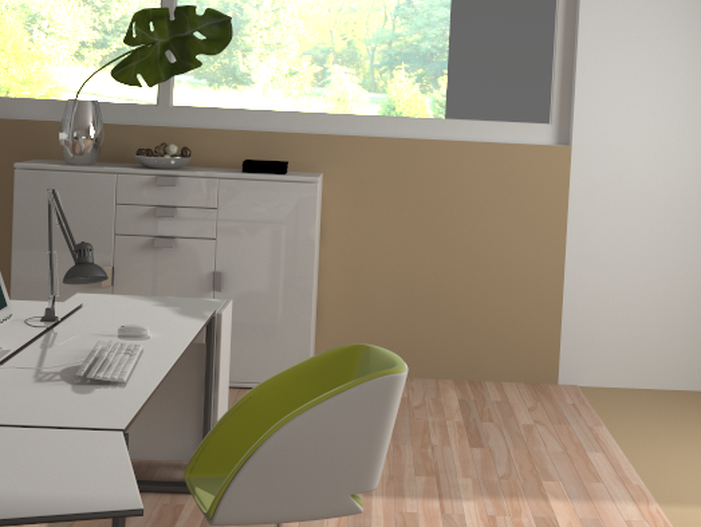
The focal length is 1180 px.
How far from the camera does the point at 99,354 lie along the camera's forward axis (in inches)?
143

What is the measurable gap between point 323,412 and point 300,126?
11.4 ft

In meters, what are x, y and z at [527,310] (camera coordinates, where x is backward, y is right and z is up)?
(-6.42, 0.96, -0.25)

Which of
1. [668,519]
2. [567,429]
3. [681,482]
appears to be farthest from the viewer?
[567,429]

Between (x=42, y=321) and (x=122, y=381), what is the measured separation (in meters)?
0.93

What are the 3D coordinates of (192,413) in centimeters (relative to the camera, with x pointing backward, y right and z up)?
(-460, -60, -56)

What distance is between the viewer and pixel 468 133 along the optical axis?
6378 mm

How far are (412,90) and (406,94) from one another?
1.4 inches

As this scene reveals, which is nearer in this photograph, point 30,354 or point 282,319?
point 30,354

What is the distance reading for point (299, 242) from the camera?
237 inches

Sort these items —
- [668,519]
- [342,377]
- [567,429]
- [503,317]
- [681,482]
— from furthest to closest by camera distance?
[503,317]
[567,429]
[681,482]
[668,519]
[342,377]

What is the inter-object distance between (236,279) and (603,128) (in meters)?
2.11

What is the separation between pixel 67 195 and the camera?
6014 mm

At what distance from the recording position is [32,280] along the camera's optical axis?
6.08 meters

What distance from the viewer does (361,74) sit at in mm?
6366

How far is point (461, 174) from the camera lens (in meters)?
6.32

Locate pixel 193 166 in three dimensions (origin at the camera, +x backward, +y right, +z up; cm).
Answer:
(-634, -83, 52)

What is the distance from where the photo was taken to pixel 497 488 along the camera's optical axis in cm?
475

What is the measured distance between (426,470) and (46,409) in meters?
2.19

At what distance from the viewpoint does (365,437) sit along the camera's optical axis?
3.18 m

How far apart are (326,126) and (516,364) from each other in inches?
65.2

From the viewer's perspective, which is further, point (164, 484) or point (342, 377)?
point (164, 484)

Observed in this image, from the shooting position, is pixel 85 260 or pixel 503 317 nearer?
pixel 85 260
